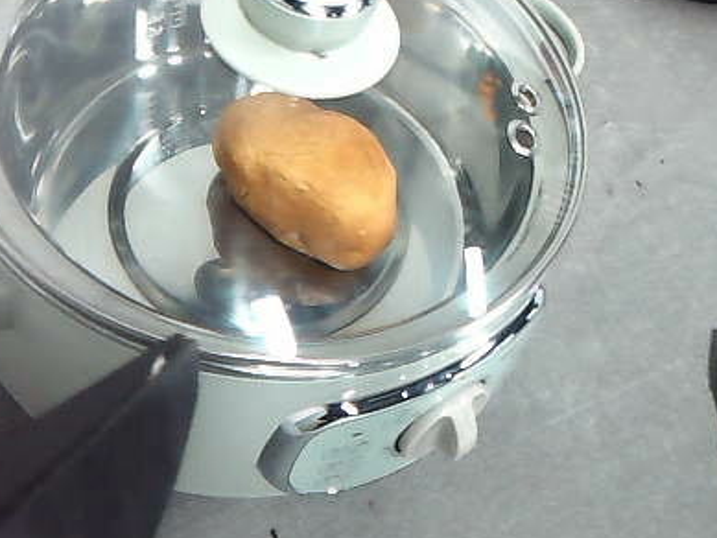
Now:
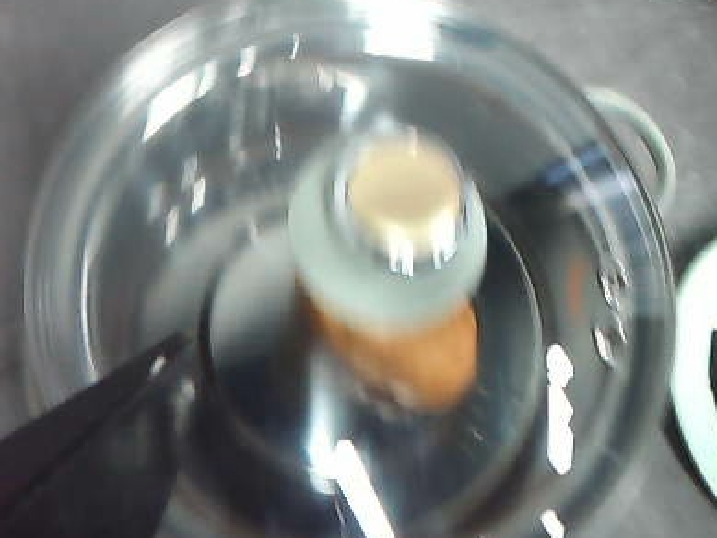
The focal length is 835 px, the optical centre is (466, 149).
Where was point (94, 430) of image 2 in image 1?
on the gripper
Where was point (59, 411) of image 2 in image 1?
on the gripper
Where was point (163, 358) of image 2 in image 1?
on the gripper
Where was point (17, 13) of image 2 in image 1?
out of view
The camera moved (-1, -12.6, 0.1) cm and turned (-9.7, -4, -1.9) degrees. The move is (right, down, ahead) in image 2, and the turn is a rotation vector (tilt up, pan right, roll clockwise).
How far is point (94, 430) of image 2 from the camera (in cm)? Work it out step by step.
Same point in image 1: it moves with the camera, so can't triangulate
Estimated depth ≈ 9.4 cm
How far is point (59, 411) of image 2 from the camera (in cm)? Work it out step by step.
Same point in image 1: it moves with the camera, so can't triangulate
Estimated depth ≈ 10.0 cm
